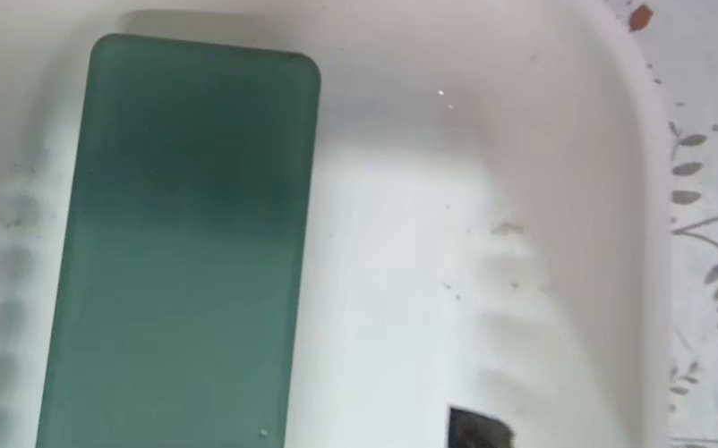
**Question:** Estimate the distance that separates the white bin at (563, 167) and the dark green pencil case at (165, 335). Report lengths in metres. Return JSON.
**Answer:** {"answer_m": 0.11}

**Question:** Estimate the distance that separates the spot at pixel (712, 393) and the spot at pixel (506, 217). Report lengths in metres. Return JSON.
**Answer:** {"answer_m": 0.08}

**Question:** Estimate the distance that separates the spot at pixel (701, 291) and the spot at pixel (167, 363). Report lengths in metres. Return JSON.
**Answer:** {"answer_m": 0.16}

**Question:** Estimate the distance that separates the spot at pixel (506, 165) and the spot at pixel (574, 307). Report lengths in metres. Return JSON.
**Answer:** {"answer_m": 0.05}

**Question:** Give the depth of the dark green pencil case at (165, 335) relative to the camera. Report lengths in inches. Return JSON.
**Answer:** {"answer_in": 6}

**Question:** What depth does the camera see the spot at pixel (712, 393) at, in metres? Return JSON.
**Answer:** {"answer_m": 0.22}

